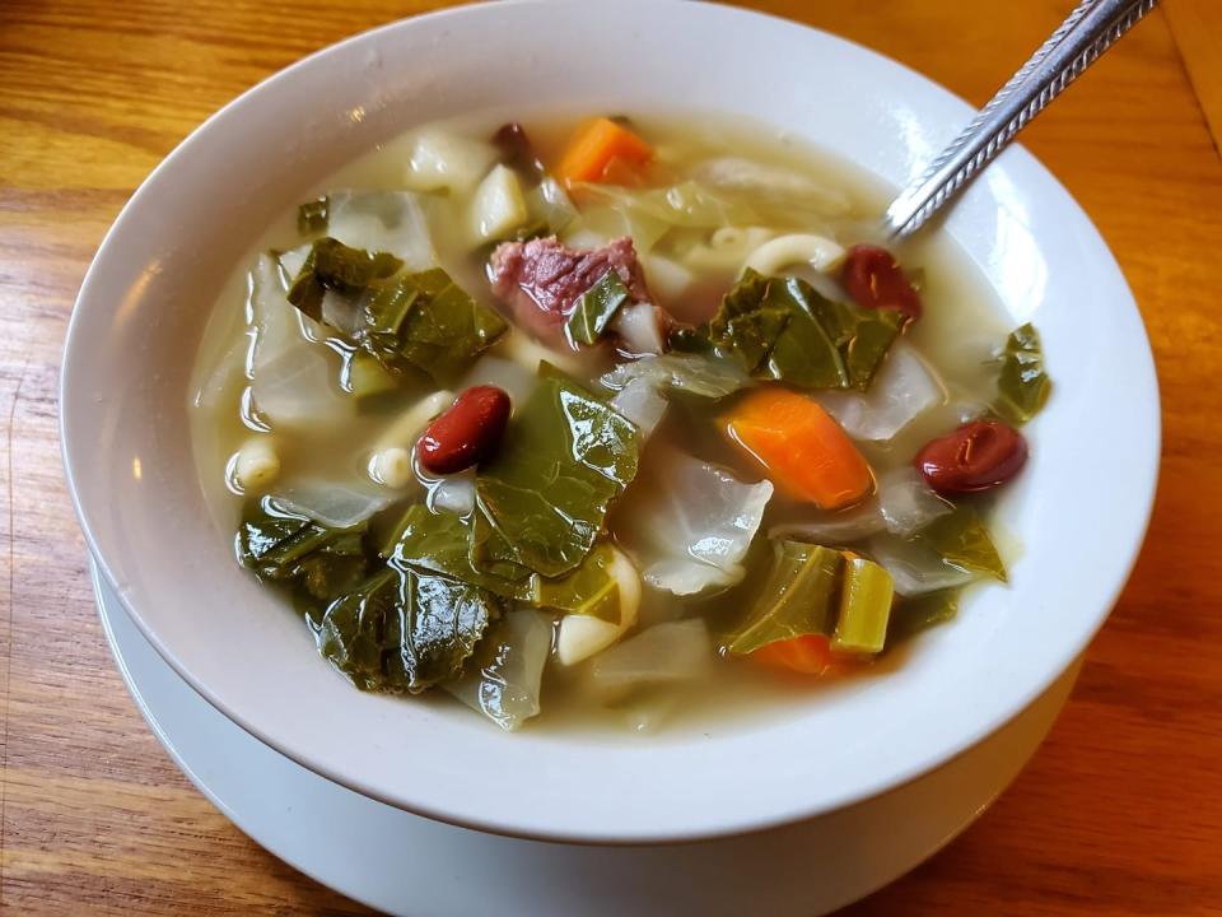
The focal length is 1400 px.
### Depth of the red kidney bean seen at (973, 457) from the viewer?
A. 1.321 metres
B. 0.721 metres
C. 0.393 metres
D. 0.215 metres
D.

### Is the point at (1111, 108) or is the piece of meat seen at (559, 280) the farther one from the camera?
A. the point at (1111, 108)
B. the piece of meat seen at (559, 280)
A.

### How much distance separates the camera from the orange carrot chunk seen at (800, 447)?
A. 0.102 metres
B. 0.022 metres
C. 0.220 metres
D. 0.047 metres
C.

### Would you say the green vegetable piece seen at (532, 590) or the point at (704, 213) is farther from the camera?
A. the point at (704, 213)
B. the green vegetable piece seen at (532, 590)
A.

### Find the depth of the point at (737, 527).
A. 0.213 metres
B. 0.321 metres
A.

